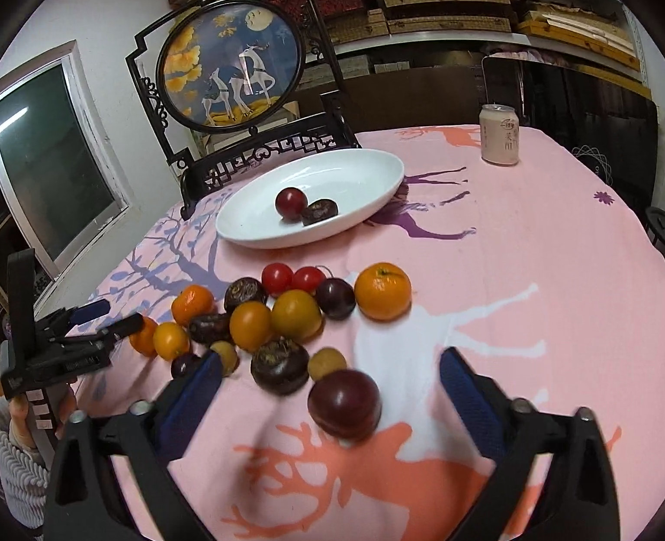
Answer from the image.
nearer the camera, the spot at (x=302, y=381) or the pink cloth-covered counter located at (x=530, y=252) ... the spot at (x=302, y=381)
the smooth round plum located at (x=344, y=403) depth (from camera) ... 11.6 centimeters
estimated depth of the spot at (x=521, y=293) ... 16.3 centimeters
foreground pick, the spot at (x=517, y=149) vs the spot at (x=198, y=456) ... the spot at (x=198, y=456)
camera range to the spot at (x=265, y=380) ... 15.4 centimeters
